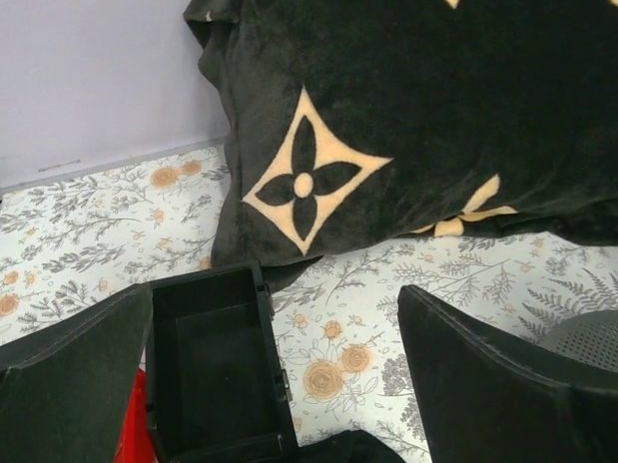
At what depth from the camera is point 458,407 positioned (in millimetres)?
102

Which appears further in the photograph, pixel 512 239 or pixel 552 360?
pixel 512 239

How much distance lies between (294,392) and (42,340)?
1.227 feet

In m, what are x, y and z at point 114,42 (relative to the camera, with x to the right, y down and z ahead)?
(-0.231, -0.224, 0.494)

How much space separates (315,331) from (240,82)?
278 mm

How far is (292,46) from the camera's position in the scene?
0.404m

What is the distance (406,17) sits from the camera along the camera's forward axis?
1.291 ft

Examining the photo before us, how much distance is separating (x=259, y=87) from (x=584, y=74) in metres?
0.300

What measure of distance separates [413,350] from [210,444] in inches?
13.40

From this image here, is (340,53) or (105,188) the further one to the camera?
(105,188)

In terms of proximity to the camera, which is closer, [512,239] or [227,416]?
[227,416]

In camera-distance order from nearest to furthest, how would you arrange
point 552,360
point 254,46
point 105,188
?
point 552,360, point 254,46, point 105,188

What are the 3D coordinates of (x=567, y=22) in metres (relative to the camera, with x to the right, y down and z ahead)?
(0.229, -0.186, 0.396)

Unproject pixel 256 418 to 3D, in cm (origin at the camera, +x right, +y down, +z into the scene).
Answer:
(-5.2, 18.4, 41.5)

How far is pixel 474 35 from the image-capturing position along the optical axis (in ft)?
1.283

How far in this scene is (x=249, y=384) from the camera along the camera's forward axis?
1.426 feet

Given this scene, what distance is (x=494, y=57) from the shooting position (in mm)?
393

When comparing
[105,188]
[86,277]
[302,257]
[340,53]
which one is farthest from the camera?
[105,188]

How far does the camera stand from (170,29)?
1.647ft

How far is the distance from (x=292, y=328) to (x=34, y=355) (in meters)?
0.400

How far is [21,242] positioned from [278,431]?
16.46 inches

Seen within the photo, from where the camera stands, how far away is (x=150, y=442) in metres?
0.366

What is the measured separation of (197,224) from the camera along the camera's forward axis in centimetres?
55.3
